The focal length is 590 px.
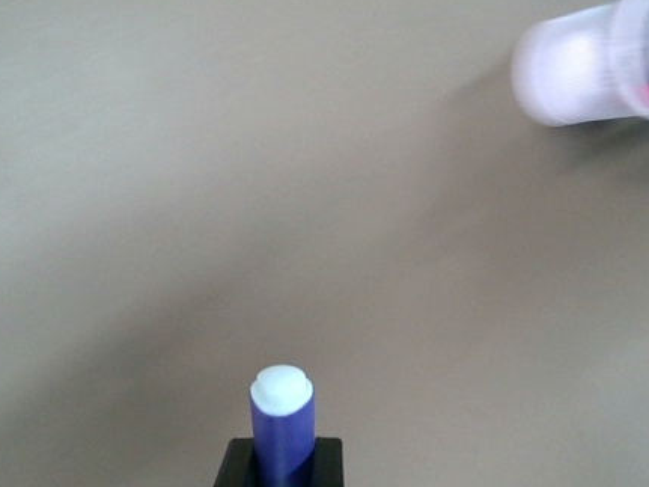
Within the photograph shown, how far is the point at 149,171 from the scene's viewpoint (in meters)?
0.343

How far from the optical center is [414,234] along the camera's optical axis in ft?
1.365

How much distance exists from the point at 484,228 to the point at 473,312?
0.211ft

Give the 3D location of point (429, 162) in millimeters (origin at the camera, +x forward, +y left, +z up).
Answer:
(414, -74, 57)

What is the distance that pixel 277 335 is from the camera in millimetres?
385

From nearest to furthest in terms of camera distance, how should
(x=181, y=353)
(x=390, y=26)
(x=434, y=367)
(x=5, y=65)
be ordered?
(x=5, y=65) < (x=181, y=353) < (x=390, y=26) < (x=434, y=367)

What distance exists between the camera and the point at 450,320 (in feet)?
1.430

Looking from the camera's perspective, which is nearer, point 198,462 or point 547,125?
point 198,462

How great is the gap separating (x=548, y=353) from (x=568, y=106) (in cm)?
20.0

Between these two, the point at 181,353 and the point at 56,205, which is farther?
the point at 181,353

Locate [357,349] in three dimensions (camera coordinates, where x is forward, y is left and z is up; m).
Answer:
(0.408, -0.023, -0.074)

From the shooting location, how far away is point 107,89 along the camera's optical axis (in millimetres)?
329

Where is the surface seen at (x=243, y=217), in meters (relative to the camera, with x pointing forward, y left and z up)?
(0.367, 0.051, 0.016)

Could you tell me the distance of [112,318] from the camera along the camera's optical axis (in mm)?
344

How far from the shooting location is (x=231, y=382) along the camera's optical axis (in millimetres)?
376

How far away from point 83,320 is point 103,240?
0.048 m

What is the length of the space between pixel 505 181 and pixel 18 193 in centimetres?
32.8

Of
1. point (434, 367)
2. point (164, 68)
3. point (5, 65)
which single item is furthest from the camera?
point (434, 367)

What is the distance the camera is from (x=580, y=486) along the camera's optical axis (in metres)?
0.507

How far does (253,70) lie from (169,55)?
5.1 centimetres

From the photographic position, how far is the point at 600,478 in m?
0.515

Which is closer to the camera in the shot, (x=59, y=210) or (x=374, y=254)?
(x=59, y=210)

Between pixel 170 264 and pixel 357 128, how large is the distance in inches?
5.91
